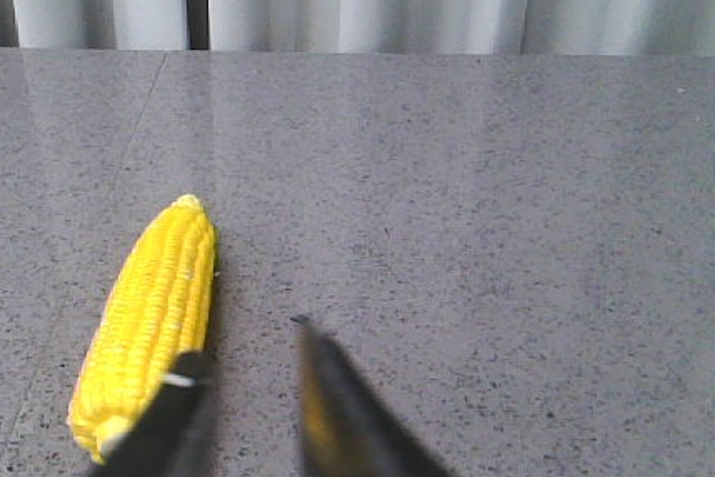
Is the corn at (155, 317) on the gripper's line, within 5 centimeters? (Y/N) Answer: N.
Along the tool's pointing axis, how far past the tip is the corn at (155, 317) in cm? Digits only. Answer: 21.0
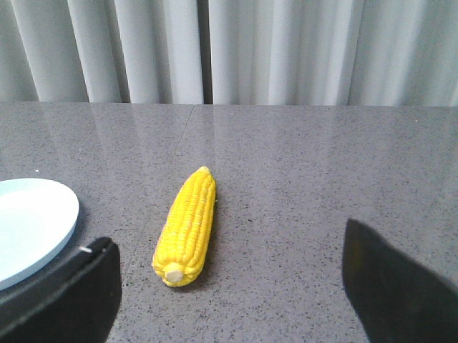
Along the tool's pointing axis, how far past the tip is the corn at (179, 259) in cm? Digits only. Answer: 16.7
